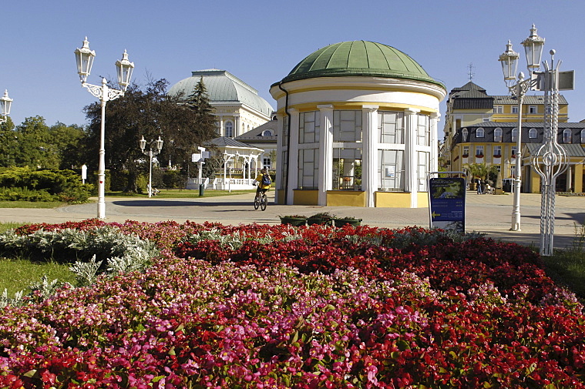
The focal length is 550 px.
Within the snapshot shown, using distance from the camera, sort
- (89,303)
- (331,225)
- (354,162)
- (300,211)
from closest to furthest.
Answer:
1. (89,303)
2. (331,225)
3. (300,211)
4. (354,162)

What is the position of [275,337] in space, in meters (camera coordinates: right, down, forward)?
(-0.12, 1.01, 3.88)

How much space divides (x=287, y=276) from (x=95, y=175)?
134 feet

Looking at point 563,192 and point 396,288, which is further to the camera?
point 563,192

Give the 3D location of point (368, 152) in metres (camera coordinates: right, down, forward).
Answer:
(3.53, -1.98, 25.47)

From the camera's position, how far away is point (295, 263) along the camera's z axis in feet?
23.8

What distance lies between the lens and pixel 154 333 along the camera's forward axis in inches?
158

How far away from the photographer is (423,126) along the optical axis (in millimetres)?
26905

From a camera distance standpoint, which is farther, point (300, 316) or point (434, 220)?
point (434, 220)

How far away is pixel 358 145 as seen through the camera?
1016 inches

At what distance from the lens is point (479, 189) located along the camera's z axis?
6666 centimetres

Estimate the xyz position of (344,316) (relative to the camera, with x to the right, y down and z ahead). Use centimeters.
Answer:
(41, 96, 426)

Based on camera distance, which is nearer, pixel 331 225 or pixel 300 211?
pixel 331 225

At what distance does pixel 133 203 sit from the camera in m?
28.8

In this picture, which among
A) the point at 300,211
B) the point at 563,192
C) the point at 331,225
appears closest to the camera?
the point at 331,225

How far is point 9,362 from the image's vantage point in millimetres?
3320

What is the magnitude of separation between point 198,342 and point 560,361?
2.42 meters

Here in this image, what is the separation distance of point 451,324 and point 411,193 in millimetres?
22457

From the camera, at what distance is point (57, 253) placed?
30.8ft

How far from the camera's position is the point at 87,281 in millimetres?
6166

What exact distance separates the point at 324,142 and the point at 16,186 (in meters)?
18.0

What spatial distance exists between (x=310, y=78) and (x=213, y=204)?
27.9ft

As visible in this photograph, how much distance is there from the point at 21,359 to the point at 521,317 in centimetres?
354
